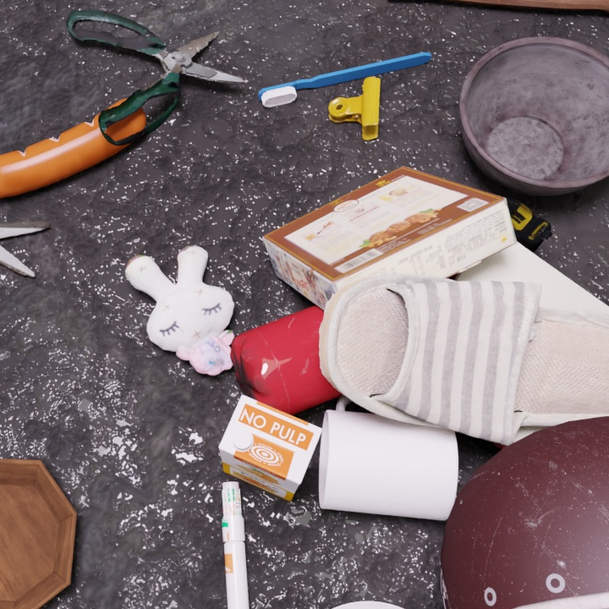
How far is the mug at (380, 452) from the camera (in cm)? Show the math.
Endpoints: (318, 458), (458, 458)
Physical size ≈ 10.7 cm
Size in pixels = 458 - 318 = 140 px
Focal length ≈ 780 px
Distance from the camera = focal length · physical size / size in pixels = 780 · 10.7 / 140 = 59.6 cm
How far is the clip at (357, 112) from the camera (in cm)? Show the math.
Endpoints: (368, 77), (368, 141)
Physical size ≈ 5.9 cm
Size in pixels = 141 - 77 = 64 px
Distance from the camera = focal length · physical size / size in pixels = 780 · 5.9 / 64 = 71.9 cm
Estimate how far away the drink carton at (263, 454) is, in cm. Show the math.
Endpoints: (225, 430), (308, 466)
Physical size ≈ 6.6 cm
Size in pixels = √((308 - 225)² + (466 - 430)²) = 90 px
Distance from the camera = focal length · physical size / size in pixels = 780 · 6.6 / 90 = 57.2 cm
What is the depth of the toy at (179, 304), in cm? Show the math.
Endpoints: (178, 253), (221, 372)
Physical size ≈ 10.7 cm
Size in pixels = √((221 - 178)² + (372 - 253)²) = 127 px
Distance from the camera = focal length · physical size / size in pixels = 780 · 10.7 / 127 = 65.7 cm
